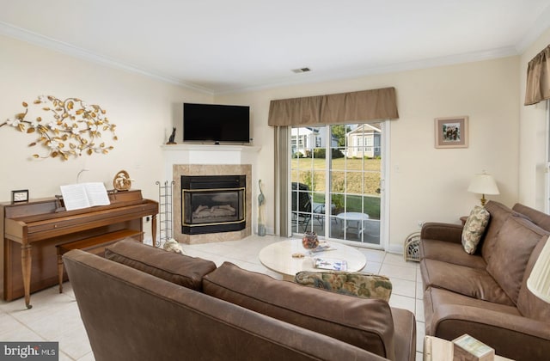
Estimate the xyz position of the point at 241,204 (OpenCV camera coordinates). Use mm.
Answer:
(-578, 413, 4863)

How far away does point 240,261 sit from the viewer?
3.69 metres

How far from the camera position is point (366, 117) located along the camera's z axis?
406 centimetres

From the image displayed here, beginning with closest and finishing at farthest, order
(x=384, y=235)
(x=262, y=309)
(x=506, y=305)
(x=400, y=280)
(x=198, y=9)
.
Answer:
(x=262, y=309) < (x=506, y=305) < (x=198, y=9) < (x=400, y=280) < (x=384, y=235)

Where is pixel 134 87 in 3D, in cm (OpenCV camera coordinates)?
(-205, -136, 406)

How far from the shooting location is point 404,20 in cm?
268

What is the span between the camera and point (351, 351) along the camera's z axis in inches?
28.0

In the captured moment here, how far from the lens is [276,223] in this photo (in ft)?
16.3

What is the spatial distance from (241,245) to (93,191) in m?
2.19

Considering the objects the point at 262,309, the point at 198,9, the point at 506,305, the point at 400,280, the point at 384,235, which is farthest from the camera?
the point at 384,235

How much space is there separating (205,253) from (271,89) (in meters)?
2.93

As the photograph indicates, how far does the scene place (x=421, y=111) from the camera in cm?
380

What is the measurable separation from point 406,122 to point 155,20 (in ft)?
10.9

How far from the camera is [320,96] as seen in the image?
440 centimetres

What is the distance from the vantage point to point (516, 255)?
5.97ft

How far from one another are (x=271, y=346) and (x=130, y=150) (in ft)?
13.1

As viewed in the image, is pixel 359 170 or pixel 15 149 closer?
pixel 15 149

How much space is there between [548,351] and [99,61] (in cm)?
479

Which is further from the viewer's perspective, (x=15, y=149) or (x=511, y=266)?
(x=15, y=149)

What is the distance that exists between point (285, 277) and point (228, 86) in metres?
3.73

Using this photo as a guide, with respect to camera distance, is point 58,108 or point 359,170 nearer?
point 58,108

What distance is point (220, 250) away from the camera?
4.16m

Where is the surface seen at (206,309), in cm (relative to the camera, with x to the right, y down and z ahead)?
(-22, 42, 90)
